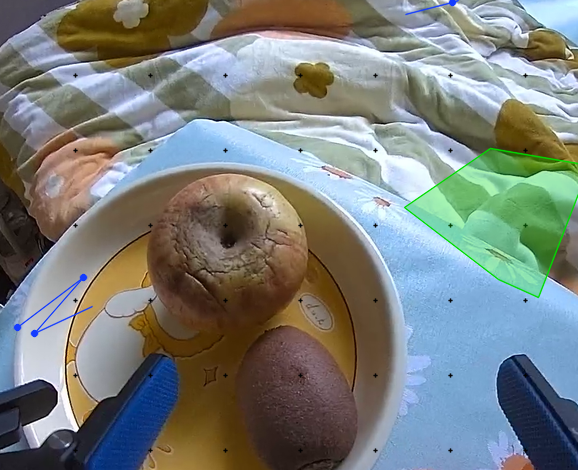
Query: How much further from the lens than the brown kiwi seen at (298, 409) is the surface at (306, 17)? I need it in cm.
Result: 51.7 centimetres
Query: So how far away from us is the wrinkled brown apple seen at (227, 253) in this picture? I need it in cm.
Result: 15.1 centimetres
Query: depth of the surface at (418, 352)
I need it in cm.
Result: 18.1 centimetres
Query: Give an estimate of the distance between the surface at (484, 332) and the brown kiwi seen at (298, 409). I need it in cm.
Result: 11.7 centimetres
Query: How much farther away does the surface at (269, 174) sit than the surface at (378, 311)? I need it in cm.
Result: 4.1 centimetres
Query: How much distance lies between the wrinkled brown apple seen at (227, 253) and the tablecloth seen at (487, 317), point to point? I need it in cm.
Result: 14.5 centimetres
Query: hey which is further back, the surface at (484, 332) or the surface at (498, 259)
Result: The surface at (498, 259)
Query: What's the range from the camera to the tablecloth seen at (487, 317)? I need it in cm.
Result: 18.7 centimetres
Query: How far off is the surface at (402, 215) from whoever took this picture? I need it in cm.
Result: 23.5 centimetres
